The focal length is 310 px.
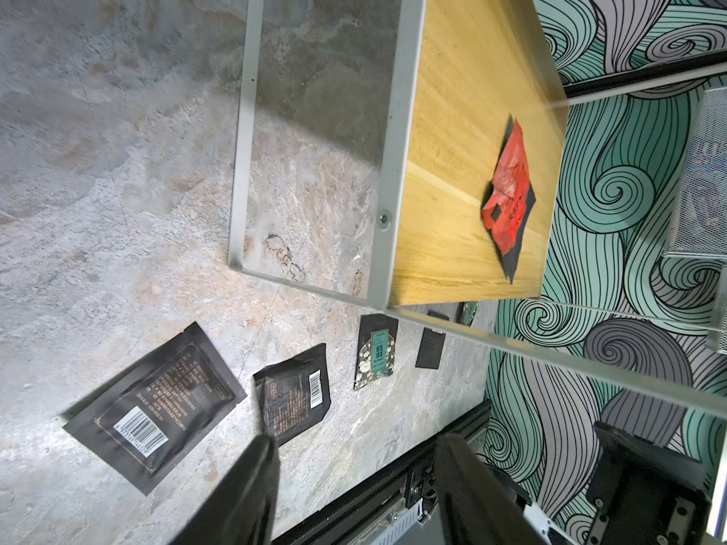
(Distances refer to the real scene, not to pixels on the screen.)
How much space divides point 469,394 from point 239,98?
2.224 feet

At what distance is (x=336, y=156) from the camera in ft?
1.024

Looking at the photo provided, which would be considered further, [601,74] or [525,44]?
[601,74]

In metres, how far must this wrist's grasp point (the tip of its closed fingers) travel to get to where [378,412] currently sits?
0.356

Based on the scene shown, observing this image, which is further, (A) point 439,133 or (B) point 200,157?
(B) point 200,157

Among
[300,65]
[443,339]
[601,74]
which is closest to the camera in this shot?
[300,65]

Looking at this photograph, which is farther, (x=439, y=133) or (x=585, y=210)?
(x=585, y=210)

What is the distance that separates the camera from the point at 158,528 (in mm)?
225

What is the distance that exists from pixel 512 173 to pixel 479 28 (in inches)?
3.29

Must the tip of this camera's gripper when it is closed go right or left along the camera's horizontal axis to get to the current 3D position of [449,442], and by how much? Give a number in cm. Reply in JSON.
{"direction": "right", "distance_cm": 2.6}

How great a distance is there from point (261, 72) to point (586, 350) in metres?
0.809

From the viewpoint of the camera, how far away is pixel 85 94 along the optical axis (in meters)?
0.170

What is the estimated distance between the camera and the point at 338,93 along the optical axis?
30.5cm

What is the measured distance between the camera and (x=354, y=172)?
334 millimetres

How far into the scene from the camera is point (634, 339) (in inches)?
25.61

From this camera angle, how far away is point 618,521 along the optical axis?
277 millimetres

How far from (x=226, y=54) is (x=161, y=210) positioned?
116mm

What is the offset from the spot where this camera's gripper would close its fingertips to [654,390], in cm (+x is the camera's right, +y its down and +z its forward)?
(7.4, -2.5, -1.7)

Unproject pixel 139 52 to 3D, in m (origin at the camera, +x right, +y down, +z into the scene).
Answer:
(-0.137, -0.125, 0.185)

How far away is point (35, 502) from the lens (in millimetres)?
172

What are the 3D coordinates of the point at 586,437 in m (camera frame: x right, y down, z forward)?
(0.500, 0.348, 0.689)

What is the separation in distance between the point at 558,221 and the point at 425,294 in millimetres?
746

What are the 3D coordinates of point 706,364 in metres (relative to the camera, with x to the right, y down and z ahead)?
(0.646, 0.162, 0.586)

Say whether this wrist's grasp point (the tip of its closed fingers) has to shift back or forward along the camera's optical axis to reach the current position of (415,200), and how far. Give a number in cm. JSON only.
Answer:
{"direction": "forward", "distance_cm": 4.2}

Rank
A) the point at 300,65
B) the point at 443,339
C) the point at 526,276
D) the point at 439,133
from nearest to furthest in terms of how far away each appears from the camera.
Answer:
the point at 439,133
the point at 300,65
the point at 526,276
the point at 443,339

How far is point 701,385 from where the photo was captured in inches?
23.15

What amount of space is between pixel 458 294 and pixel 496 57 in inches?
5.15
